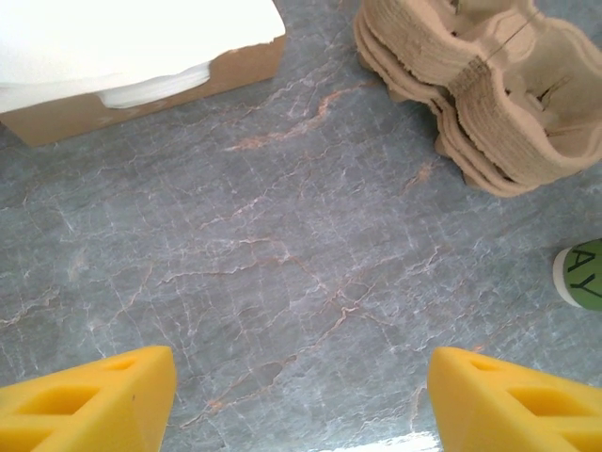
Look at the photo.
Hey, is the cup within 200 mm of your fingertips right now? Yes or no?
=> No
